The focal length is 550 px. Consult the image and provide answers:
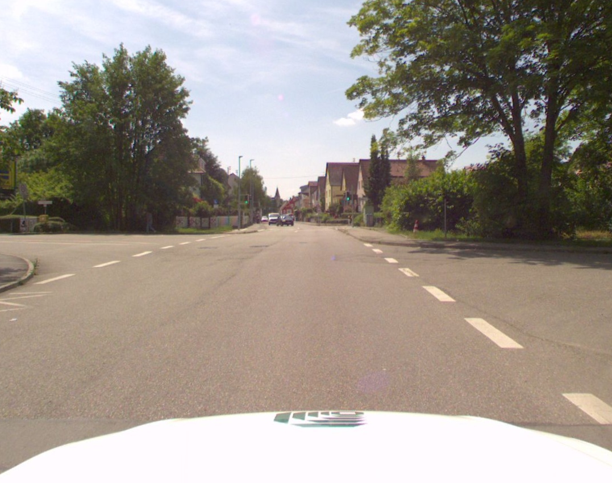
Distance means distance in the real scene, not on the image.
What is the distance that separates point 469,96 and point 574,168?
10.3 meters

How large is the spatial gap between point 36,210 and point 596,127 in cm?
4178

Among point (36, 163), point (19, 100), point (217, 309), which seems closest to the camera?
point (217, 309)

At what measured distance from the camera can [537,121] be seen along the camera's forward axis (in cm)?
2079

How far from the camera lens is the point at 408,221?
29891mm

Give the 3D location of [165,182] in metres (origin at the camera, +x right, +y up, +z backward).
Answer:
(-10.78, 4.54, -42.30)

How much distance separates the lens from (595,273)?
11922 millimetres

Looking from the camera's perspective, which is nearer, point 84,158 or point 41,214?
point 84,158

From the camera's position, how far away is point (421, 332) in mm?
6822

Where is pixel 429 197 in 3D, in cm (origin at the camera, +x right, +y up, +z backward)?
(657, 235, -2898)

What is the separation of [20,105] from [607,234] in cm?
2199

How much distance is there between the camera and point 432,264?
48.5 ft

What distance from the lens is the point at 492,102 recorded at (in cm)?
2207

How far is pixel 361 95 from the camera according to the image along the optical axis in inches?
848

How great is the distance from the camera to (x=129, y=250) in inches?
815

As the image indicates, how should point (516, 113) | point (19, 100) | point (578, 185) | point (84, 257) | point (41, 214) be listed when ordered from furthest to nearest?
point (41, 214)
point (578, 185)
point (516, 113)
point (84, 257)
point (19, 100)

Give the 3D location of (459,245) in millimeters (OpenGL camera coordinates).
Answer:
(5522, -104, -19692)

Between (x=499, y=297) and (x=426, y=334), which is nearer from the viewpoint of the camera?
(x=426, y=334)

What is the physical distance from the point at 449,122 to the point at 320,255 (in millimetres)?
9913

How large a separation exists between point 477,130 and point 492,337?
21.0 m

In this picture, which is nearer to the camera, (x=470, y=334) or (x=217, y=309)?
(x=470, y=334)

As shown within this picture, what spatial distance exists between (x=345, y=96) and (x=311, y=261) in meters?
8.89

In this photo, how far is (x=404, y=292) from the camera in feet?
32.2
